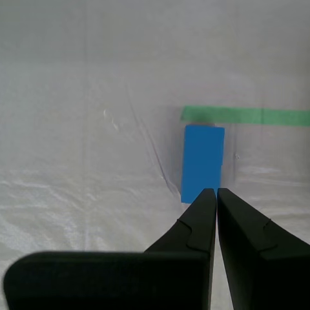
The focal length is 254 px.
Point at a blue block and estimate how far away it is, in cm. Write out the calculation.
Location: (202, 163)
Edge pixels: (182, 163), (221, 166)
Span in pixels = sqrt((221 - 182)**2 + (166 - 163)**2) = 39 px
True span ~ 4.0 cm
Distance from the camera = focal length * true span / span in pixels = 254 * 4.0 / 39 = 26.1 cm
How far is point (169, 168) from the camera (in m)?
0.294
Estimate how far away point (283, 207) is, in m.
0.304
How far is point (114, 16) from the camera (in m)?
0.279
